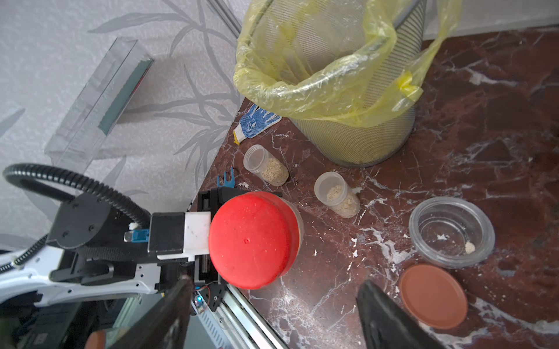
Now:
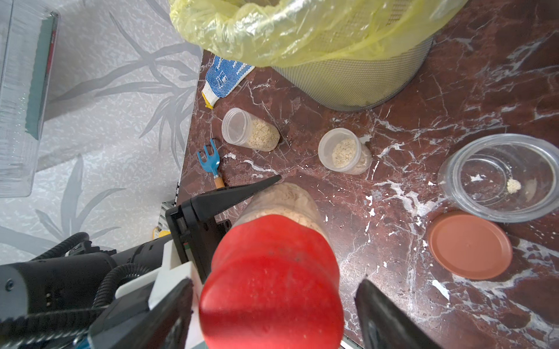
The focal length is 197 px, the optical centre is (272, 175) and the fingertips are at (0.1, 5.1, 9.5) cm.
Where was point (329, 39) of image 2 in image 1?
[326, 108]
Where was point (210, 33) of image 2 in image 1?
[255, 91]
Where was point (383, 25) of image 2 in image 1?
[361, 107]
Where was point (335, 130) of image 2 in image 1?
[330, 173]
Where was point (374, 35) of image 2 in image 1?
[355, 111]
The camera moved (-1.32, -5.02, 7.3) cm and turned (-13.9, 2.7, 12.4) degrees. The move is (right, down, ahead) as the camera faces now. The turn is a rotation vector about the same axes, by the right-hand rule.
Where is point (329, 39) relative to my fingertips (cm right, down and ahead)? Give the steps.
Match in image 1: (326, 108)
Lens distortion: small
With the camera's turn undone = (326, 108) rotated by (13.9, -2.7, -12.4) degrees = (300, 39)
Shift in x = 300 - 329 = -29 px
Pixels from centre = 300 - 272 = 28 px
Depth = (focal length * move right - pixels from centre * move ahead) / shift = (197 * (-1.32) - 28 * 7.3) / (-29) = (-260.04 - 204.4) / (-29) = -464.44 / (-29) = 16.0 cm
Right of the camera ≈ 4.6 cm
Down from the camera ≈ -10.4 cm
From the fingertips = (right, down, depth) - fingertips = (4.6, -10.4, 16.0) - (0.1, 5.1, 9.5) = (4.5, -15.5, 6.5) cm
Between the fingers? no
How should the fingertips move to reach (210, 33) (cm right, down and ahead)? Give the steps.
Match in image 1: (255, 91)
Lens distortion: small
With the camera's turn undone = (255, 91) rotated by (13.9, -2.7, -12.4) degrees = (216, 34)
Shift in x = 216 - 210 = 6 px, too small to triangulate
Depth ≈ 16.0 cm
Right of the camera ≈ -5.1 cm
Down from the camera ≈ -10.8 cm
From the fingertips = (right, down, depth) - fingertips = (-5.1, -10.8, 16.0) - (0.1, 5.1, 9.5) = (-5.2, -15.9, 6.5) cm
Between the fingers? no
